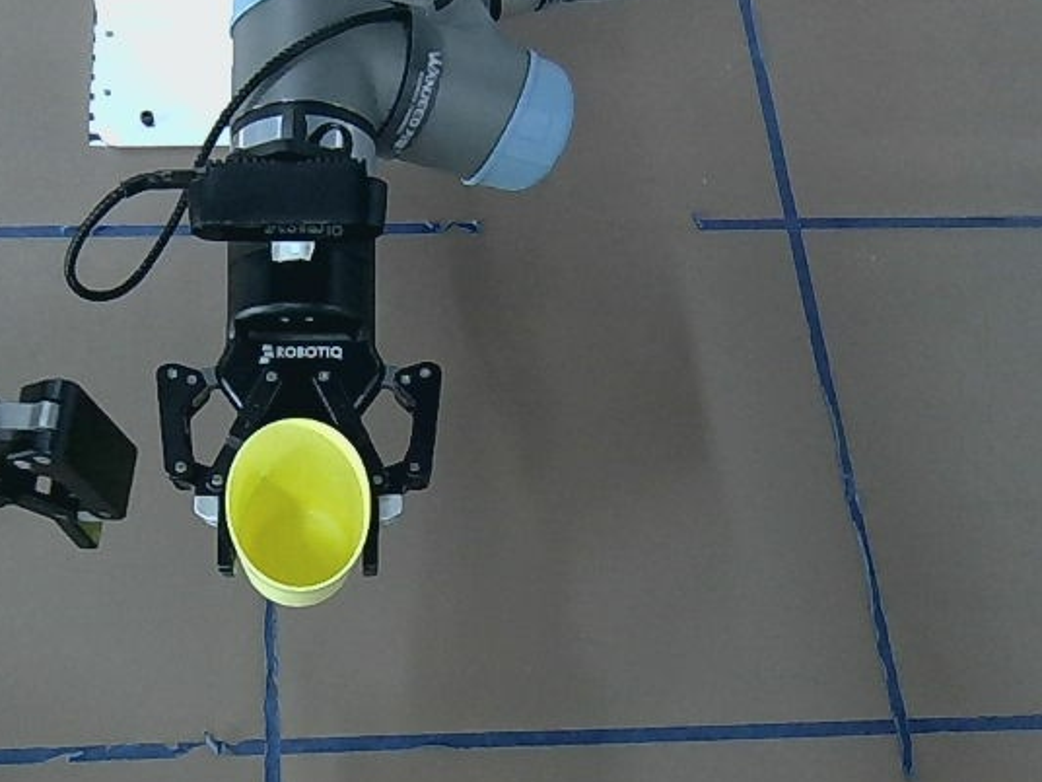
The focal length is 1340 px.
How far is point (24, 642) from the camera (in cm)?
85.3
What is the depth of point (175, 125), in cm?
101.4
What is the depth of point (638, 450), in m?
0.934
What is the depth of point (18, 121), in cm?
102.4
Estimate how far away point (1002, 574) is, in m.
0.907
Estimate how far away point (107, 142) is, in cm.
102.1
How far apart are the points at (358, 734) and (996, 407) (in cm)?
52.1
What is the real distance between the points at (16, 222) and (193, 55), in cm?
19.9
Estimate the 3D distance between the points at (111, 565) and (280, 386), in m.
0.264
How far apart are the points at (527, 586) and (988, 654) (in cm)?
30.4
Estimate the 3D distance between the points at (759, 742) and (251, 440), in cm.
40.2
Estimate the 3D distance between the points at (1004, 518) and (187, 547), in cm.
55.8
